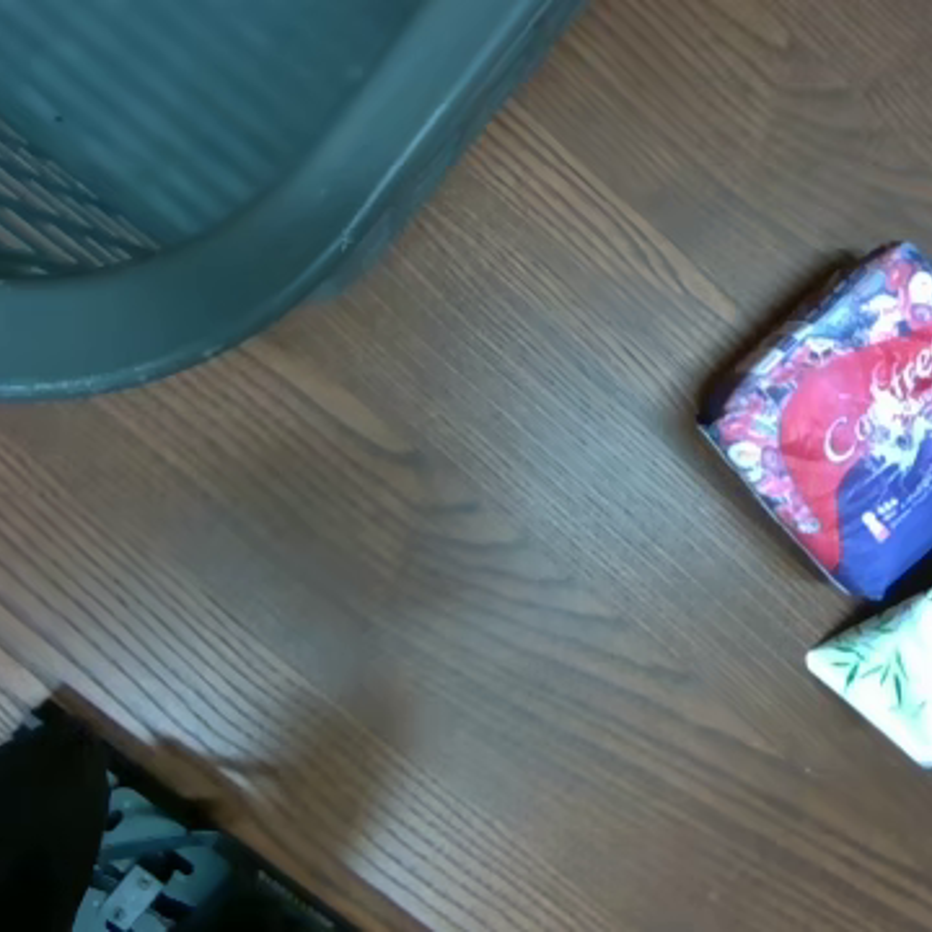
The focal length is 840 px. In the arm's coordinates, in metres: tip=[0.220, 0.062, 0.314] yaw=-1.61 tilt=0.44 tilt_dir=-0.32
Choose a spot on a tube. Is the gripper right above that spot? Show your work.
Tube: pixel (904, 664)
Going straight down, the gripper lands at: (444, 515)
Gap right in the image ≈ 0.219 m
Gap up in the image ≈ -0.067 m
Image right, in the arm's axes = (cos(yaw), sin(yaw)) = (cos(-1.61), sin(-1.61)) = (-0.039, -0.999)
Image up, in the arm's axes = (-sin(yaw), cos(yaw)) = (0.999, -0.039)
Move = gap right × image right + gap up × image up = 0.219 × (-0.039, -0.999) + (-0.067) × (0.999, -0.039) = (-0.075, -0.216) m
Target = tip + move = (0.220, 0.062) + (-0.075, -0.216) = (0.145, -0.154) m
Distance to move = √((-0.075)² + (-0.216)²) = 0.229 m
Lined up (within 0.02 m)? 0.229 ≥ 0.02, so no
